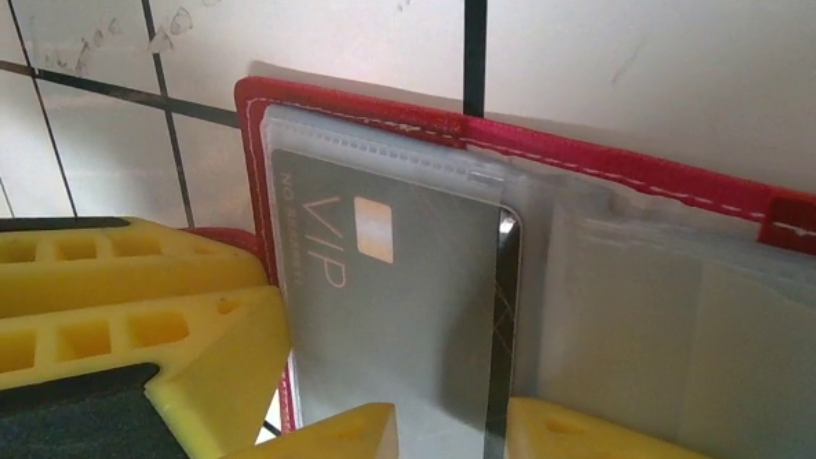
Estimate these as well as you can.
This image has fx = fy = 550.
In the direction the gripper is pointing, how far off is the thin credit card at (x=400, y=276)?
Roughly 1.4 centimeters ahead of the tips.
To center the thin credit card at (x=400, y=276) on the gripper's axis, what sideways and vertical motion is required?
Move the gripper 0.9 centimeters to the left and 2.2 centimeters up.
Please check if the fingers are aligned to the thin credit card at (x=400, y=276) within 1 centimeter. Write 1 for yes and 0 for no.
0
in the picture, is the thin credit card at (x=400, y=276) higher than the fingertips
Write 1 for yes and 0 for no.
1.
